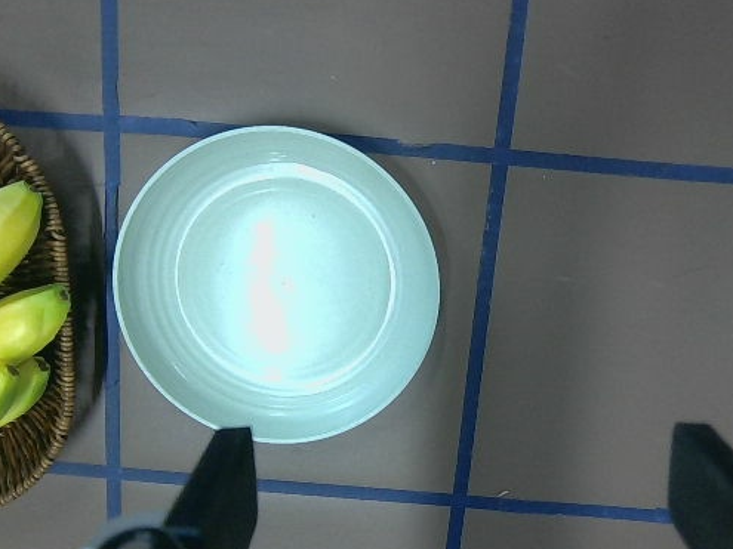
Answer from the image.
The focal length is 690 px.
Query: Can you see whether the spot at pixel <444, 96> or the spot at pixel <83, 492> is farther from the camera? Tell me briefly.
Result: The spot at pixel <83, 492> is the farther one.
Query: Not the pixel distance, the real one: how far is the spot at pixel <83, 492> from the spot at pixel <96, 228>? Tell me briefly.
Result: About 18.9 cm apart.
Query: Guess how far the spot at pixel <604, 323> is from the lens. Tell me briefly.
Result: Depth: 44.1 cm.
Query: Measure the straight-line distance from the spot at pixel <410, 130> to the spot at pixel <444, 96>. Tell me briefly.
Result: About 2.9 cm.
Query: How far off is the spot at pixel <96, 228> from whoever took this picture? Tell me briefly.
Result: Roughly 44.8 cm from the viewpoint.
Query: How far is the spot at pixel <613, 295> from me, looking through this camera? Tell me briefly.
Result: Looks like 43.6 cm.
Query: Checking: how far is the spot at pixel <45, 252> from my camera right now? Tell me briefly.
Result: It's 42.0 cm away.
